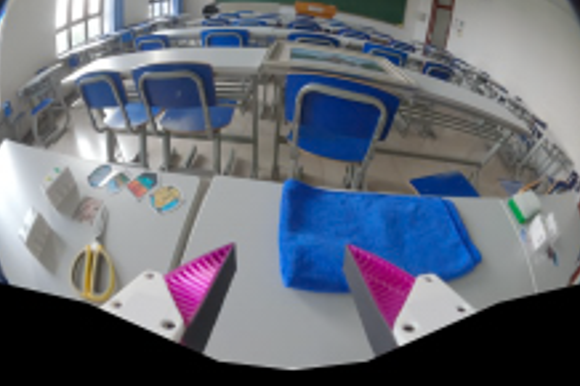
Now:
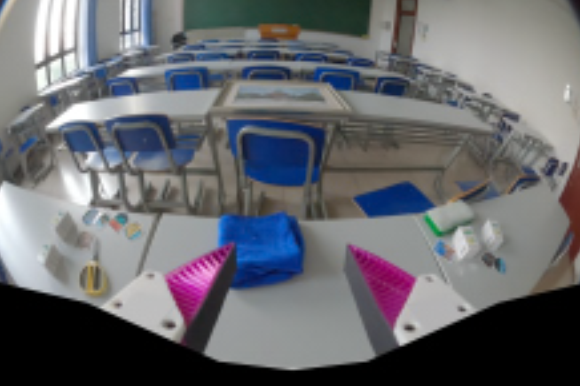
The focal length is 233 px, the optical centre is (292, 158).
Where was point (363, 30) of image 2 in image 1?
[398, 19]
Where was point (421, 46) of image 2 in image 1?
[456, 41]
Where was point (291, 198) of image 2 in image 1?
[331, 176]
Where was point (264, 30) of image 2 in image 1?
[300, 7]
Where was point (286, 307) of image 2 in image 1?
hidden
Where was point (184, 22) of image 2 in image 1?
out of view
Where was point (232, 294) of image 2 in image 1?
[339, 298]
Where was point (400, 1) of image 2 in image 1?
out of view
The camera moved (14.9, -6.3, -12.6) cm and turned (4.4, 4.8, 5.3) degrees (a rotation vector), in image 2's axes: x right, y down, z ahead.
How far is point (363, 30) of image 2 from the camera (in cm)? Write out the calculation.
Same point in image 1: (398, 19)
Lens distortion: too large to triangulate
Depth: about 636.1 cm
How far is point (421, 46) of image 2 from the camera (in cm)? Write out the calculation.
Same point in image 1: (456, 41)
Lens distortion: too large to triangulate
Depth: about 473.1 cm
